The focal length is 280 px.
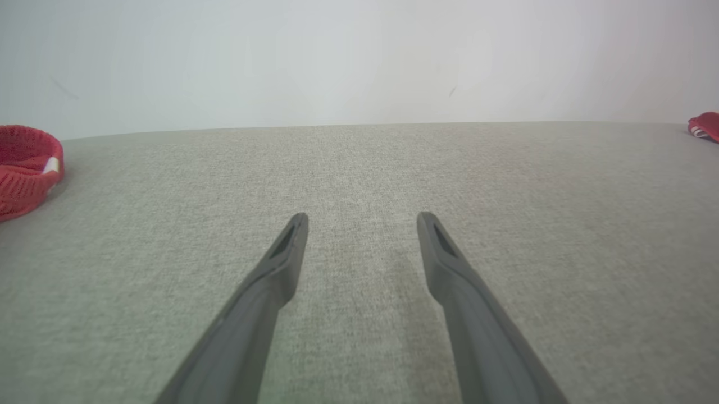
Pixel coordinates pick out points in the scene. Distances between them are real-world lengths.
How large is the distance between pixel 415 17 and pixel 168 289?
1.471 ft

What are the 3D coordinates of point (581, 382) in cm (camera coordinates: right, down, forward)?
(7.4, 5.7, 8.7)

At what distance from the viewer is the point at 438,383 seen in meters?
0.087

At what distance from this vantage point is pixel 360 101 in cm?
44.1

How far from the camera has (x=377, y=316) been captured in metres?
0.104

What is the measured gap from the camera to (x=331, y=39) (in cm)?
38.6

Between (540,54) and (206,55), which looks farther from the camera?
(540,54)

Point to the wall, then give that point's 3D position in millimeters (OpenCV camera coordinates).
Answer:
(360, 55), at (0, -237, 403)

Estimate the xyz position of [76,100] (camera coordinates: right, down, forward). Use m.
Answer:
(-0.408, -0.165, 0.370)

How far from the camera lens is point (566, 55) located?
450mm

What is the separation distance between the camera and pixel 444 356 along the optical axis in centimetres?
9.3

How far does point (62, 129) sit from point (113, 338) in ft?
1.626

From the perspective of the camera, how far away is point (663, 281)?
0.393ft

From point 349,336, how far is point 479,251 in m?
0.074

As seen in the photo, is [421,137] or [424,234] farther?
[421,137]

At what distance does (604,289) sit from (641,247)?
0.049m

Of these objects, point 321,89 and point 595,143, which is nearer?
point 595,143

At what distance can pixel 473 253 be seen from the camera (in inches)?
5.10
